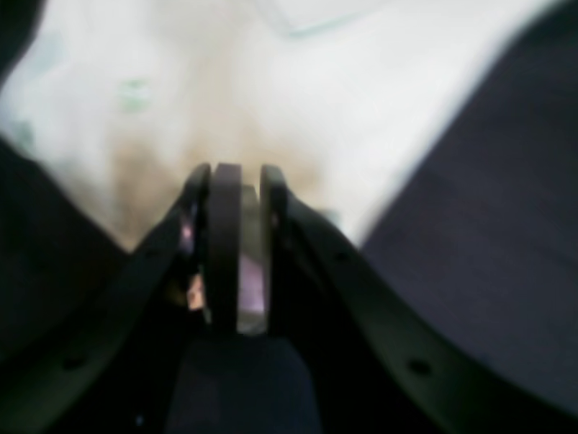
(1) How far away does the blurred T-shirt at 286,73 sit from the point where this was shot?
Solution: About 170 millimetres.
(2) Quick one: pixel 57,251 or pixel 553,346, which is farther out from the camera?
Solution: Pixel 57,251.
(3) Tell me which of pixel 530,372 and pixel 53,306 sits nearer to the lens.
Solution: Pixel 530,372.
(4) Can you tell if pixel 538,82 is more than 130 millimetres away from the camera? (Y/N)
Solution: Y.
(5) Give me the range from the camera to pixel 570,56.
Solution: About 163 millimetres.
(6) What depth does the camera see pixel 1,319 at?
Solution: About 237 millimetres.
